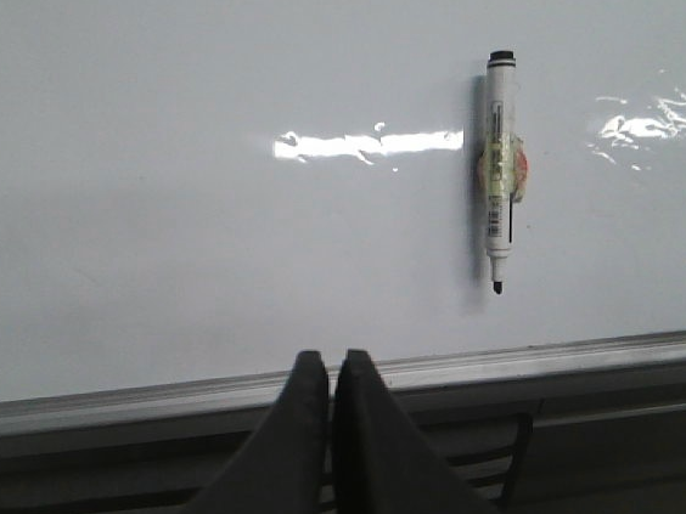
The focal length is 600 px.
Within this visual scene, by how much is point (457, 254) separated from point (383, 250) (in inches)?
1.79

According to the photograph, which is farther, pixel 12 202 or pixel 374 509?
pixel 12 202

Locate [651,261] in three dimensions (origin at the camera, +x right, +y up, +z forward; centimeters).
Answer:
(19.1, -0.3, 37.9)

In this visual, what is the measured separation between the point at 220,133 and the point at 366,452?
27.5cm

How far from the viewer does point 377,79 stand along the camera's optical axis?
1.110ft

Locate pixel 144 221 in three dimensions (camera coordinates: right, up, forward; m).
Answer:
(-0.109, 0.019, 0.329)

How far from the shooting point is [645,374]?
0.40m

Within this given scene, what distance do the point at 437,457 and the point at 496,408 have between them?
0.40 metres

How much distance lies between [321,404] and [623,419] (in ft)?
1.58

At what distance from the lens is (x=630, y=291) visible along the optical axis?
0.38 metres

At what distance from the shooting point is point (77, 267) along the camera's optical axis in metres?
0.33

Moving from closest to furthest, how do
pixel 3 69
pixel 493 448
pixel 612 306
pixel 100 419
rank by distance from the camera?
pixel 3 69, pixel 100 419, pixel 612 306, pixel 493 448

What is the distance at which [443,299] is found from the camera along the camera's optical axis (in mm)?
363

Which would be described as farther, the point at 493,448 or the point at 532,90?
the point at 493,448

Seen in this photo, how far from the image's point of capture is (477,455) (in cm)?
48.4

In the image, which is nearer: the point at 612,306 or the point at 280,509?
the point at 280,509

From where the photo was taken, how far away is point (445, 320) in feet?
1.20

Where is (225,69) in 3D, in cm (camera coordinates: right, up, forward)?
(-6.5, 10.3, 32.5)

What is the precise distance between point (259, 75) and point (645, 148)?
0.24m

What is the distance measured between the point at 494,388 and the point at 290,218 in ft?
0.55

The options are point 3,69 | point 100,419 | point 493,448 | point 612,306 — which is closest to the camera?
point 3,69

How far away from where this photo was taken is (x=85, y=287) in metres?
0.33

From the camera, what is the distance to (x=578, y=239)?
1.215ft
